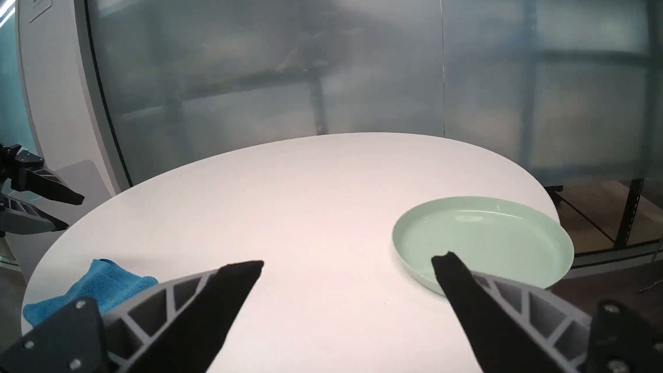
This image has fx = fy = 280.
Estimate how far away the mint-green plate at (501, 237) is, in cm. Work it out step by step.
Real span ≈ 18.1 cm
Opposite edges: (395, 248), (569, 238)
Span in pixels = √((569 - 395)² + (248 - 238)²) = 174 px
Distance from the camera = focal length · real span / span in pixels = 280 · 18.1 / 174 = 29.1 cm
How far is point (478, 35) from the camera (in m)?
0.862
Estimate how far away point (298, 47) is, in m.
0.937
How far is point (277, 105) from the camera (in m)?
1.025
